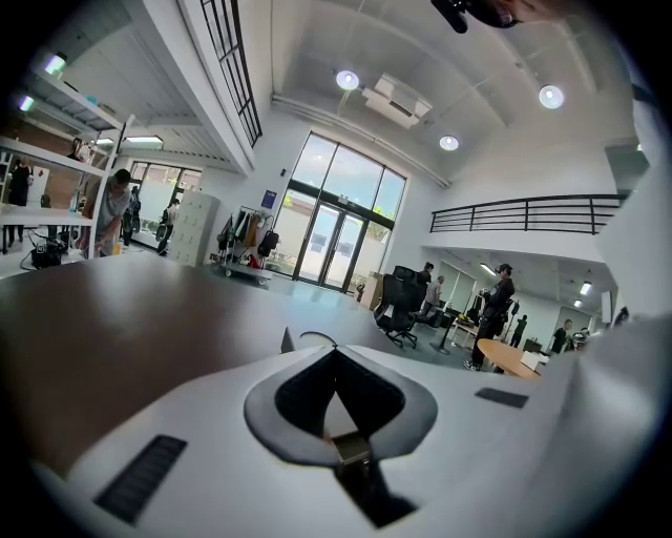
Looking at this photo, would you say the surface at column 410, row 342 is nearer to the camera than the surface at column 445, row 267? Yes or no?
yes
What's the distance to the surface at column 404, row 322 from the camera position in metres? Leave out the unit.
1.94
what's the gap in depth from the surface at column 224, row 352 to the surface at column 444, row 310
In metres, please. Leave out the unit.
2.28
Can you tell how far the surface at column 196, row 213 is from the camera in metres? Leave out the unit.
2.92
